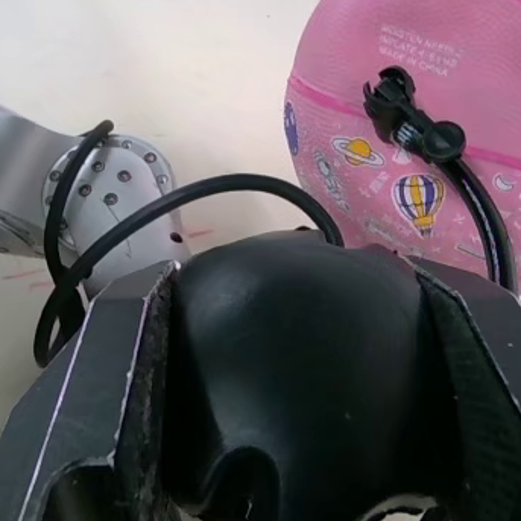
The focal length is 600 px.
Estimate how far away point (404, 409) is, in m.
0.070
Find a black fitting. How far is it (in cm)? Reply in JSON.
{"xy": [403, 125], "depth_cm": 21.8}
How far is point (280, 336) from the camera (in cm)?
7.2
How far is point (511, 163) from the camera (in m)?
0.219
